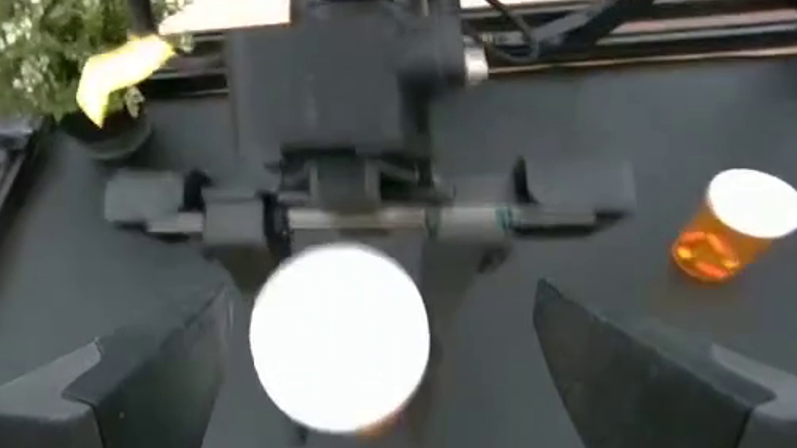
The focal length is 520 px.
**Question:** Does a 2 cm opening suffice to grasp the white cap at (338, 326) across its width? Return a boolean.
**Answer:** False

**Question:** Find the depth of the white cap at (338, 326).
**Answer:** 13.2 cm.

